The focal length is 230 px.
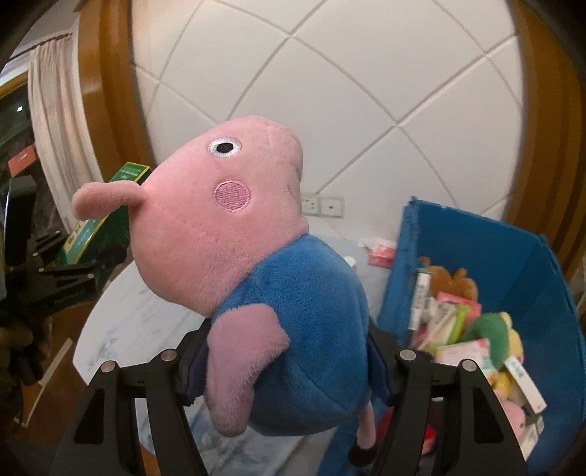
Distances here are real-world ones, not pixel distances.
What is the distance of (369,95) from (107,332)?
1151mm

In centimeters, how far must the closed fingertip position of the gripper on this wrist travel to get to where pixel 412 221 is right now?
34.2

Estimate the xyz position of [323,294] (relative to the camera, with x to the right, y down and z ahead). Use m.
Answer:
(0.013, 0.017, 0.087)

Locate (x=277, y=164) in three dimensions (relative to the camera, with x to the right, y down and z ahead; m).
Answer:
(-0.005, -0.042, 0.104)

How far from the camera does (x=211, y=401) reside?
2.67 inches

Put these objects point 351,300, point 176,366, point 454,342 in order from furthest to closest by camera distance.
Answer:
point 454,342 → point 351,300 → point 176,366

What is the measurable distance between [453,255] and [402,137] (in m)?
0.366

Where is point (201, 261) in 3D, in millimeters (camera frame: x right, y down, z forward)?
(-38, 5, 92)

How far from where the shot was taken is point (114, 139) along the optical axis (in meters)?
0.733

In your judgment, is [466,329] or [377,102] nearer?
[466,329]

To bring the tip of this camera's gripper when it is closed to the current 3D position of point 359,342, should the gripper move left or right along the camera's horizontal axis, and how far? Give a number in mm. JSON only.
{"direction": "right", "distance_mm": 28}

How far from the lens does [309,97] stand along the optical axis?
1.872ft

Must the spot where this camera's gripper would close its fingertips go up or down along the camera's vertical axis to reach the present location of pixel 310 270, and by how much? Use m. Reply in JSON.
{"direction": "up", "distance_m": 0.028}

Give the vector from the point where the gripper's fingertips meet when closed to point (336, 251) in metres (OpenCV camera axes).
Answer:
(0.170, -0.033, 0.673)

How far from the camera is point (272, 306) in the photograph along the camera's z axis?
87mm

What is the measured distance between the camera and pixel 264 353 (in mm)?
74

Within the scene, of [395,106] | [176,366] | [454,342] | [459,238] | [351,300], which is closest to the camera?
[176,366]

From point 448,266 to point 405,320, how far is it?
38.6 cm

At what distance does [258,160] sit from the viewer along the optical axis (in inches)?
3.92

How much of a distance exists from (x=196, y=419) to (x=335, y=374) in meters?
0.508

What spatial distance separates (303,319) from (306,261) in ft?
0.077

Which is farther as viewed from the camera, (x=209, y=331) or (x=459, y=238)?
(x=459, y=238)

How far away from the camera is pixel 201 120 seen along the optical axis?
0.728 meters

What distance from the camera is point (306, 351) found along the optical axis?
0.083 metres

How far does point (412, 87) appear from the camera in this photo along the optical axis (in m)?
0.439

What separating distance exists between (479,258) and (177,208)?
0.629 m

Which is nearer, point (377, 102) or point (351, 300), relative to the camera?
point (351, 300)
